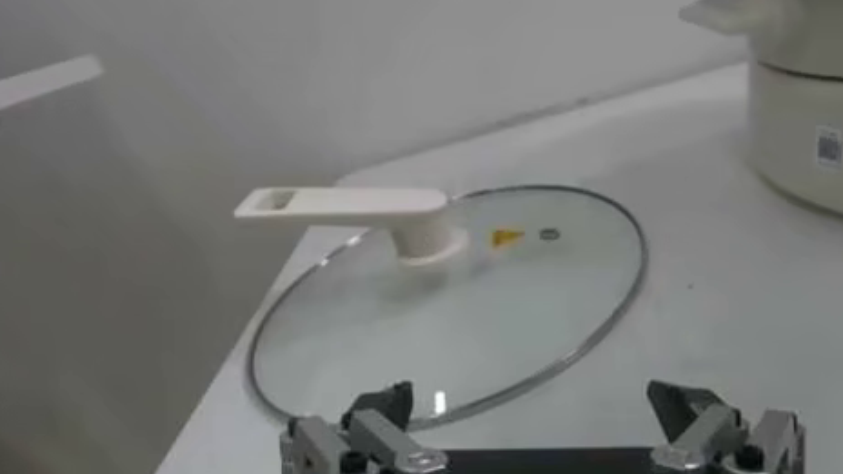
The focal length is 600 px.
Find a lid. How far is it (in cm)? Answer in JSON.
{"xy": [469, 327], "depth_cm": 36.9}
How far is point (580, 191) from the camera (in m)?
0.492
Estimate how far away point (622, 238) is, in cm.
41.0
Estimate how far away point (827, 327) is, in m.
0.288
